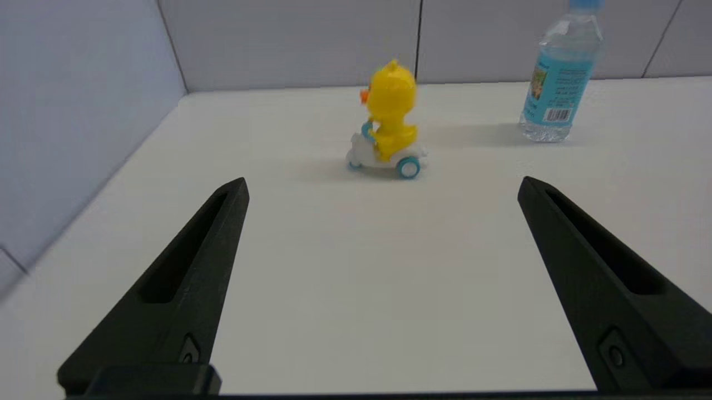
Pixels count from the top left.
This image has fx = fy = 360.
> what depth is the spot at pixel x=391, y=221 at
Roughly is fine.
37 cm
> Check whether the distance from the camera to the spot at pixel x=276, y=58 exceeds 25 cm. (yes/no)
yes
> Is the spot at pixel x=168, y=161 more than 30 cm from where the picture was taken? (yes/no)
yes
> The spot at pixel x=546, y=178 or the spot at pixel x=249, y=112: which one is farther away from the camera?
the spot at pixel x=249, y=112
